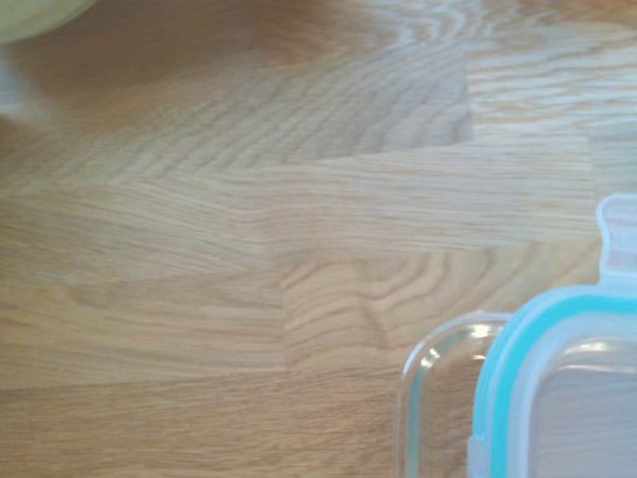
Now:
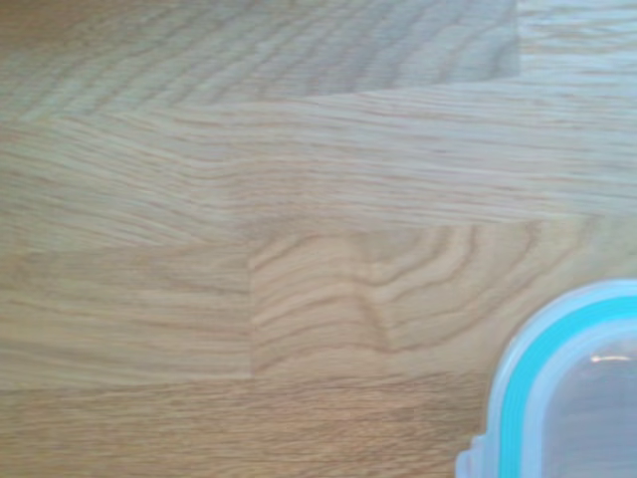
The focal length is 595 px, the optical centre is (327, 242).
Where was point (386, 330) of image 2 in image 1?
[383, 331]
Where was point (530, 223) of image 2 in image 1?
[486, 248]
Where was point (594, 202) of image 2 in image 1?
[533, 232]
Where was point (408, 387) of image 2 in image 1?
[401, 373]
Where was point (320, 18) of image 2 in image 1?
[327, 102]
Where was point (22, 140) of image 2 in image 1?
[111, 200]
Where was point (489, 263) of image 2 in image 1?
[457, 279]
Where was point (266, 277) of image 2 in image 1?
[293, 294]
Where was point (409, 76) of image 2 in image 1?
[394, 142]
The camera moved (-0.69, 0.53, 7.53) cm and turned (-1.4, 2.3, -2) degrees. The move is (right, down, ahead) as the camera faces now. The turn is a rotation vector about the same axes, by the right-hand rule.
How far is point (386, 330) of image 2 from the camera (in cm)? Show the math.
Match in image 1: (383, 331)
Lens distortion: small
With the camera's turn undone = (383, 331) rotated by (1.4, -2.3, 2) degrees = (356, 317)
Disparity in x = 356 - 386 = -30 px
Pixels from centre = 356 - 327 = 29 px
Depth = (focal length * move right - pixels from centre * move ahead) / disparity = (595 * (-0.69) - 29 * 7.53) / (-30) = (-410.55 - 218.37) / (-30) = -628.92 / (-30) = 21.0 cm
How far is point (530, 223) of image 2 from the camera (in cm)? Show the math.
Match in image 1: (486, 248)
Lens distortion: small
With the camera's turn undone = (486, 248) rotated by (1.4, -2.3, 2) degrees = (461, 239)
Disparity in x = 461 - 530 = -69 px
Pixels from centre = 461 - 327 = 134 px
Depth = (focal length * move right - pixels from centre * move ahead) / disparity = (595 * (-0.69) - 134 * 7.53) / (-69) = (-410.55 - 1009.02) / (-69) = -1419.57 / (-69) = 20.6 cm
